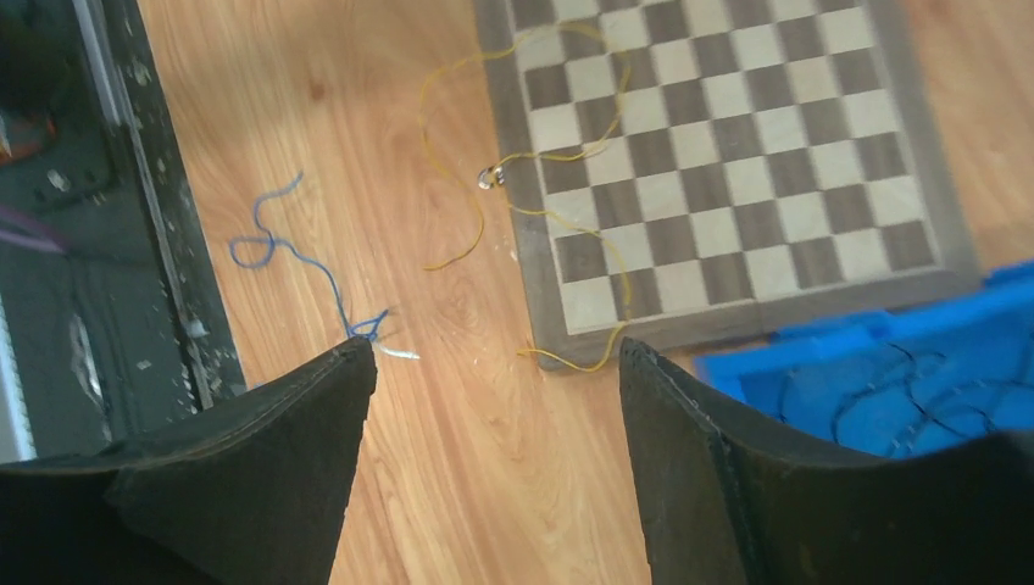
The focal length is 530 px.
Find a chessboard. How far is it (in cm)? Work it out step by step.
Position in the image: (762, 191)
Endpoints: (505, 187), (930, 115)
Size in pixels = sqrt((930 - 505)^2 + (187 - 115)^2) = 431 px
Physical size ≈ 28.8 cm
Distance = focal length * physical size / size in pixels = 530 * 28.8 / 431 = 35.4 cm
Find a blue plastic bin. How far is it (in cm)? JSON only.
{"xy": [899, 384], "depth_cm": 34.0}
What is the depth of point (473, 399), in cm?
36.2
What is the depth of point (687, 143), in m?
0.351
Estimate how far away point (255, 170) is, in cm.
39.4
